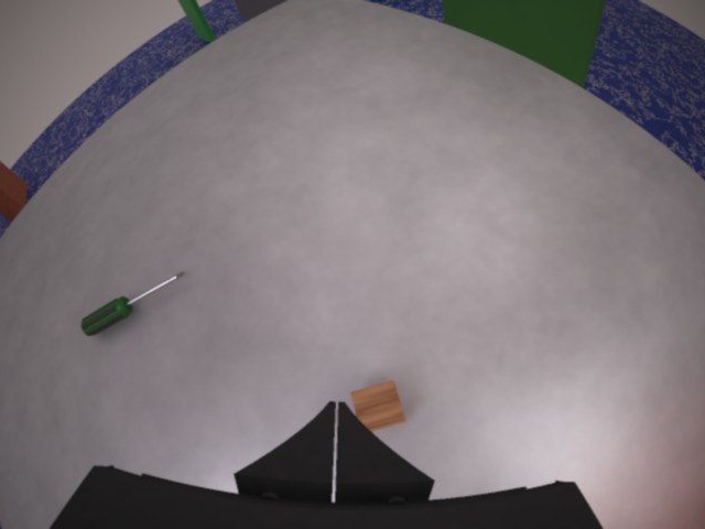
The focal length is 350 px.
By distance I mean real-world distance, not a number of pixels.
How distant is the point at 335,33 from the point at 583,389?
2.048 ft

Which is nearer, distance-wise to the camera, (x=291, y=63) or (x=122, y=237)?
(x=122, y=237)

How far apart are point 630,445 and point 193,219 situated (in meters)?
0.50

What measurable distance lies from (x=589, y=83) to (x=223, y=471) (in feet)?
7.46

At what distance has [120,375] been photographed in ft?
1.00

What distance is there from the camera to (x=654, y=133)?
125.3 cm

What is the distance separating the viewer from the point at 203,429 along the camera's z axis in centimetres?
26.7

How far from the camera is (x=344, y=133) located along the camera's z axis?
39.0cm

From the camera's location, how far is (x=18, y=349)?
35.5cm

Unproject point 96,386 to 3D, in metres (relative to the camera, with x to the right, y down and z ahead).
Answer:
(-0.293, 0.141, 0.304)

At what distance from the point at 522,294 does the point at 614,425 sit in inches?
5.58

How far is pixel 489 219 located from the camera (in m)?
0.31

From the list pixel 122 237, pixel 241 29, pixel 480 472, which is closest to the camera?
pixel 480 472

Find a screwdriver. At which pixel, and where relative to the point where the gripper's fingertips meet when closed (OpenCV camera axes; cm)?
(117, 310), offset (-25.2, -1.1, 17.6)

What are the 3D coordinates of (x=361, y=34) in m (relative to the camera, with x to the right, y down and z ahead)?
(0.020, -0.390, 0.500)

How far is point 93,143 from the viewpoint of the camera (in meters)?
0.55

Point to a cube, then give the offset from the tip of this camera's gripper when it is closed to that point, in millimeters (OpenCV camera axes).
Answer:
[379, 406], offset (26, 36, 83)

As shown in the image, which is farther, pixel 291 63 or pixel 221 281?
pixel 291 63

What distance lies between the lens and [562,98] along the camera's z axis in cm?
36.1
